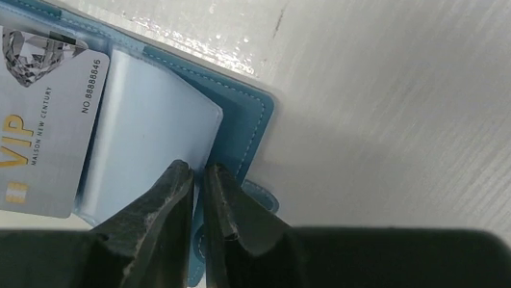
From the fingertips, the distance to the blue bifold wallet at (168, 108) comes to 3 cm.
Projected onto the approach axis, the distance from the fingertips to the silvery credit card at (20, 142) comes to 2 cm.
To grasp the silvery credit card at (20, 142), the jaws have to slide left.
